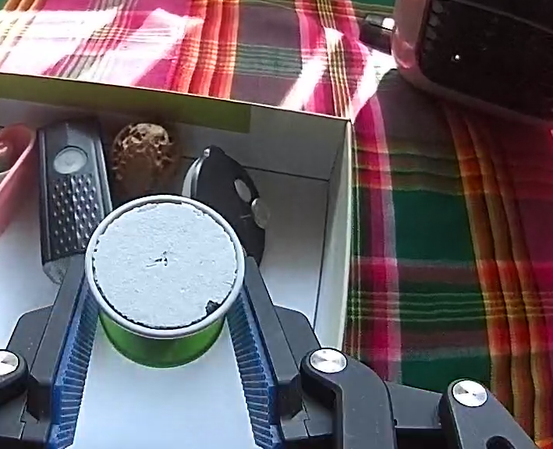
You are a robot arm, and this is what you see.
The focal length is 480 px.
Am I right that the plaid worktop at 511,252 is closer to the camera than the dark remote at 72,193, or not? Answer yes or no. No
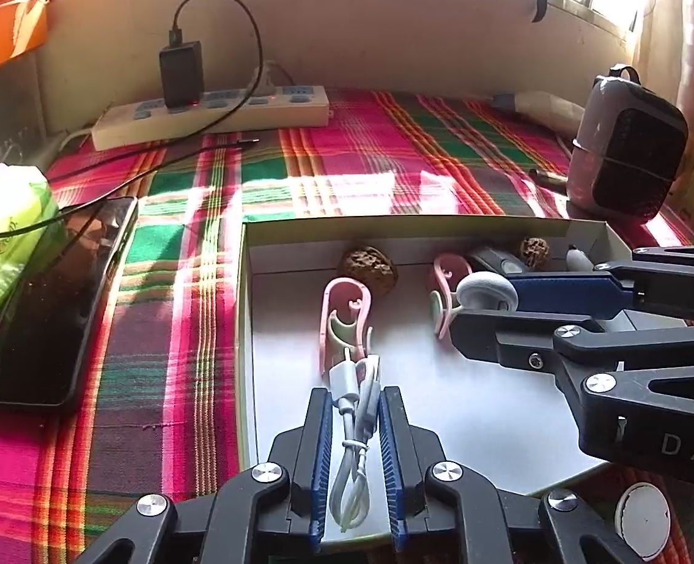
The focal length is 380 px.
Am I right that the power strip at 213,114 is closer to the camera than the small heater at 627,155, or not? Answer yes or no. No
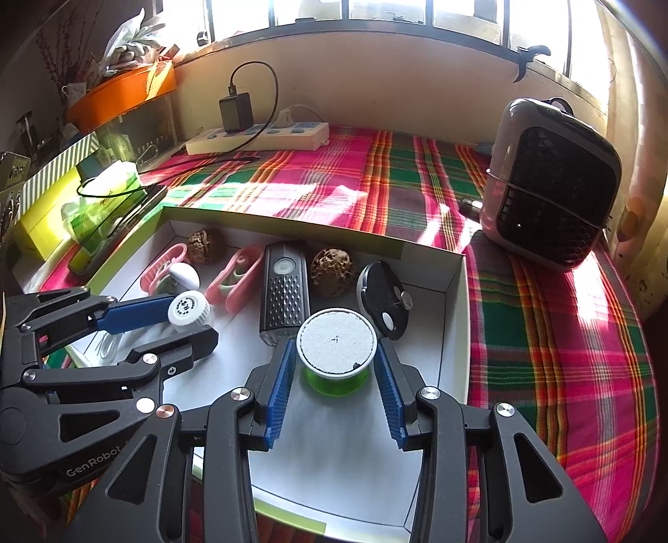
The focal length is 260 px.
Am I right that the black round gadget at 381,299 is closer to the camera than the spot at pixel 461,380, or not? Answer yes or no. No
